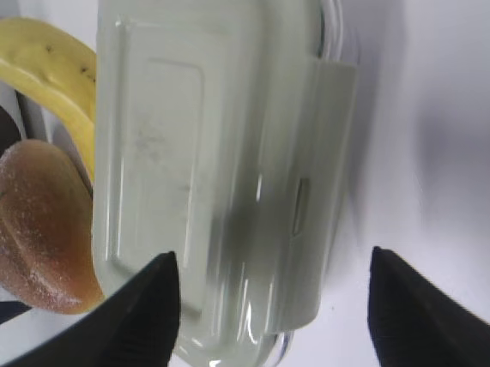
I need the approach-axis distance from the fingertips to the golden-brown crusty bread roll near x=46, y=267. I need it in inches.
4.1 in.

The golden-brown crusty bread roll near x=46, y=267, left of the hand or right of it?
Left.

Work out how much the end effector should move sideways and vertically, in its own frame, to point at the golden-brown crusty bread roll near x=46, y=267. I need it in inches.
5.0 in left; 2.6 in down.

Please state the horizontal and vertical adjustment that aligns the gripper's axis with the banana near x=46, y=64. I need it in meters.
0.104 m left; 0.044 m up.

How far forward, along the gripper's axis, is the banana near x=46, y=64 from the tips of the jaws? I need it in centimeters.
11.0 cm.

